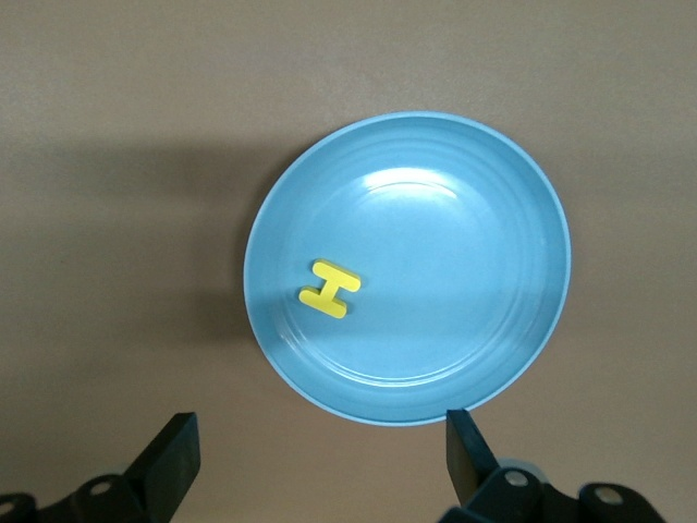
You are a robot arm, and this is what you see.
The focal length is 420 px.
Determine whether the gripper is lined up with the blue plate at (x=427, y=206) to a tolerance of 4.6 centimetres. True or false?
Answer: false
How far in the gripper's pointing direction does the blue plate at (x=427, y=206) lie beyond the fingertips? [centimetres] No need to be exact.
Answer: 11 centimetres.
